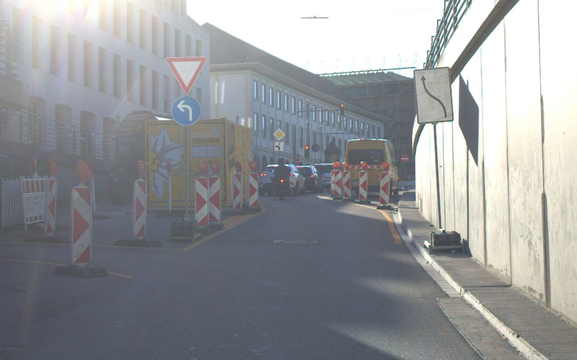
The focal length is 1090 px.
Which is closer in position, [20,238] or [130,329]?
[130,329]

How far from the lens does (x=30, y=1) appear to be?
52.4 meters

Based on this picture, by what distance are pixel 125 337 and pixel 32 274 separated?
18.1ft

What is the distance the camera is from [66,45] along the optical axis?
2262 inches

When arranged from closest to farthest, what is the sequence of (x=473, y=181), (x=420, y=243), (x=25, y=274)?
1. (x=25, y=274)
2. (x=473, y=181)
3. (x=420, y=243)

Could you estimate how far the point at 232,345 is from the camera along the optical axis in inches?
354

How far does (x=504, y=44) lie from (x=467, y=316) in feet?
13.3

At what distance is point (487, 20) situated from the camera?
46.6 ft

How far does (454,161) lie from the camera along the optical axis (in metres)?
20.2

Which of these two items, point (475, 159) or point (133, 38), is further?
point (133, 38)

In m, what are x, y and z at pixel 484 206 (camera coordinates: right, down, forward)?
(2.81, 0.38, 15.60)

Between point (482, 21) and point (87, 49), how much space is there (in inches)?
1873

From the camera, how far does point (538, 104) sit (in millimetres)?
11176

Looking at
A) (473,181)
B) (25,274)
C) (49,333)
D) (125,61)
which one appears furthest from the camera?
(125,61)

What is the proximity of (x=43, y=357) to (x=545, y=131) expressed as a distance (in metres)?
5.36

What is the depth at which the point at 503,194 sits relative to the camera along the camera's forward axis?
44.9 feet

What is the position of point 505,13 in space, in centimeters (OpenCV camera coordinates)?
(257, -196, 1283)

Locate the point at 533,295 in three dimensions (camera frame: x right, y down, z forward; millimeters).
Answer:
(2624, 1235, 11634)

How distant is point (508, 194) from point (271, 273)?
12.0 feet

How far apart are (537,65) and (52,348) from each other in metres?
5.66

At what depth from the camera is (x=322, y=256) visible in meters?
17.9

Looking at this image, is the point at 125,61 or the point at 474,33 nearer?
the point at 474,33

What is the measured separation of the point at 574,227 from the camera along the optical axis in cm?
955
